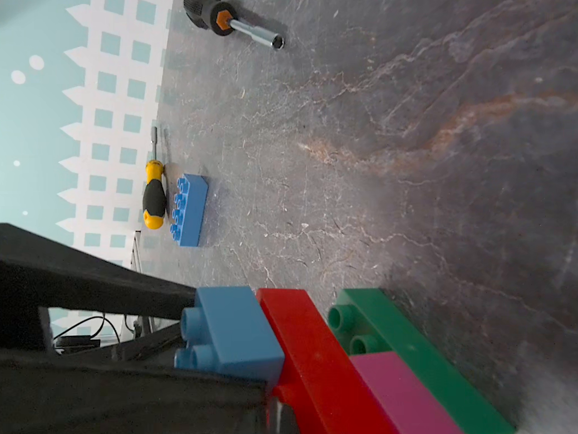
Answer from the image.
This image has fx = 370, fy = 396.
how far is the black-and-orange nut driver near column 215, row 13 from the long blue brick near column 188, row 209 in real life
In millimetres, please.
Straight line: 167 millimetres.
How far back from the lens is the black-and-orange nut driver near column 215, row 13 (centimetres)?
The camera is 32.0 centimetres from the black-and-orange nut driver near column 215, row 13.
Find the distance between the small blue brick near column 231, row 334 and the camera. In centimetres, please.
It's roughly 10.5 centimetres from the lens.
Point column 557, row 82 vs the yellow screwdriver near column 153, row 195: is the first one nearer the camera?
Yes.
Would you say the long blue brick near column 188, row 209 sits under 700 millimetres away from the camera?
Yes.
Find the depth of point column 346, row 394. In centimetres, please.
The camera is 9.6 centimetres from point column 346, row 394.
